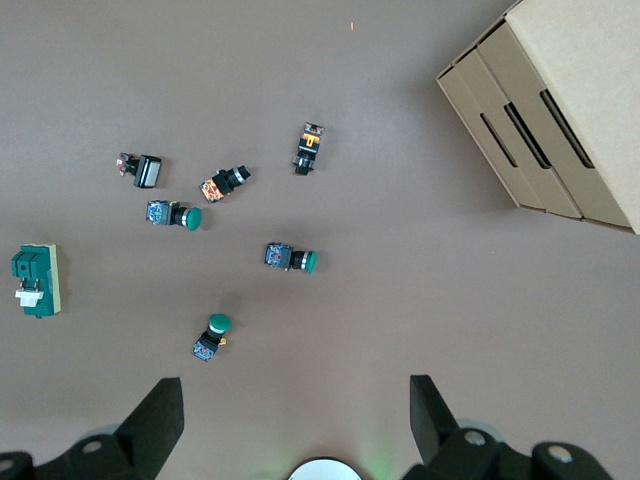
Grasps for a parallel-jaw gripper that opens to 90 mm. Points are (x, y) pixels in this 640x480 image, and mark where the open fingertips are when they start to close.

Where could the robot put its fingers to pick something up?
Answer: [[293, 146], [324, 154]]

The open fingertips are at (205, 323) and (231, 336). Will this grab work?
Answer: Yes

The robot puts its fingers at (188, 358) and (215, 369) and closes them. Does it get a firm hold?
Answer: No

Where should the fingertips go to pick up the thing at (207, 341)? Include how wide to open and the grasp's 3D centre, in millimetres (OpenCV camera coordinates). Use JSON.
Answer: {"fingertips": [[204, 322], [224, 350]], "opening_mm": 59, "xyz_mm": [-185, 164, 665]}

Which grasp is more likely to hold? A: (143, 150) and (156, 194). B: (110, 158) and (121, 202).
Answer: A

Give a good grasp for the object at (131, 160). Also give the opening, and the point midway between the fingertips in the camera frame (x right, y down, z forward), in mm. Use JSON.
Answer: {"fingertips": [[141, 198], [145, 143]], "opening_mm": 87, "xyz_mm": [-285, -112, 615]}

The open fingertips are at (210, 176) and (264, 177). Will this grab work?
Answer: No

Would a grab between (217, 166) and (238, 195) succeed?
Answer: Yes

